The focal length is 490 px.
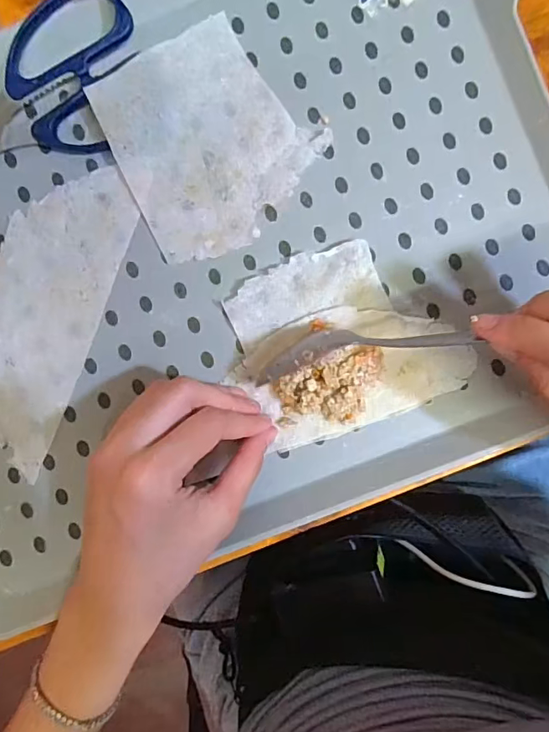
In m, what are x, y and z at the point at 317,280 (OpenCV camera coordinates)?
(0.024, -0.047, 0.271)

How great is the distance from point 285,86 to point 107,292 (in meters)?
0.15

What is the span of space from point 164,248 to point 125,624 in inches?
7.48

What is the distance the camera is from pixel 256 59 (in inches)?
10.80

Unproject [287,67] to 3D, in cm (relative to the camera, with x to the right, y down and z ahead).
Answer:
(0.7, -16.6, 27.5)

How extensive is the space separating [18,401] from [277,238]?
172mm

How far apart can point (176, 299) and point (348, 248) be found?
99 millimetres

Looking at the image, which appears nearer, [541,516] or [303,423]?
[303,423]

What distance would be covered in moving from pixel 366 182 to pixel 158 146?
4.55 inches

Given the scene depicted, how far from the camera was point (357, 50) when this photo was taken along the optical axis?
0.27 metres

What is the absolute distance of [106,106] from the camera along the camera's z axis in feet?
0.84

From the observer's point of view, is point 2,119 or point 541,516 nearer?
point 2,119

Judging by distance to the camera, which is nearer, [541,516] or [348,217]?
[348,217]

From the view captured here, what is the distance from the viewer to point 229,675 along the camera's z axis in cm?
37.3

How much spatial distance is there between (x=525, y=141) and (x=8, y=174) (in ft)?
0.93

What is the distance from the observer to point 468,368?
0.27 meters

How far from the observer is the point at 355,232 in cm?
27.4

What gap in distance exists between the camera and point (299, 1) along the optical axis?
274mm

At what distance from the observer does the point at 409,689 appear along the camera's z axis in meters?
0.30

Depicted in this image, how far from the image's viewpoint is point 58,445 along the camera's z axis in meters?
0.27

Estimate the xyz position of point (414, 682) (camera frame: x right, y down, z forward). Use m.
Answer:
(0.087, 0.197, 0.305)
